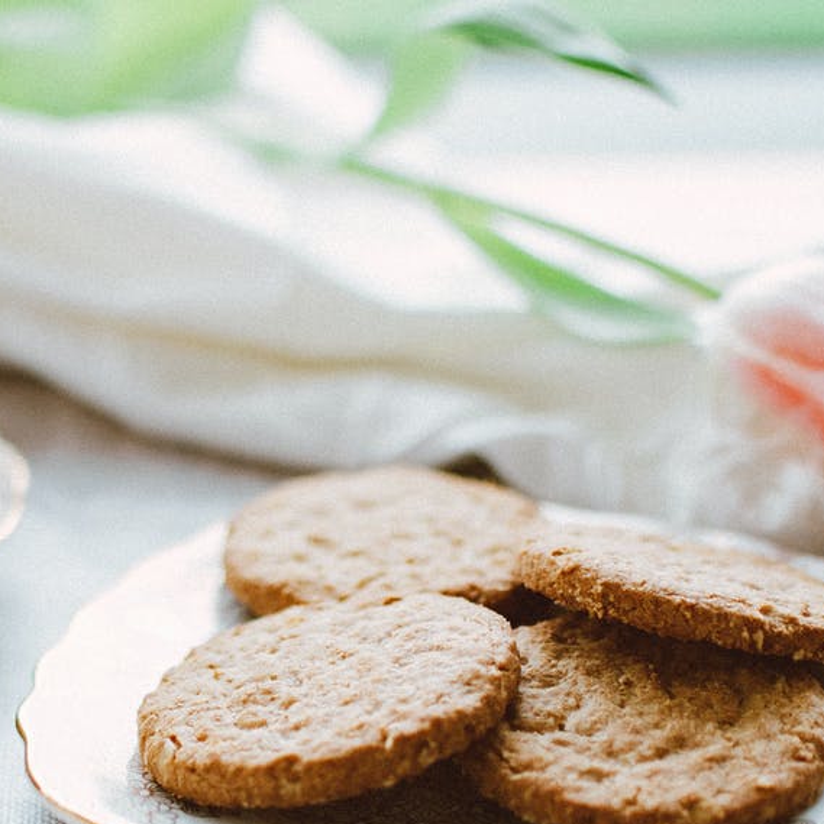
From where the picture was taken, the stack of cookies located at (504, 665) is about 15 inches away.
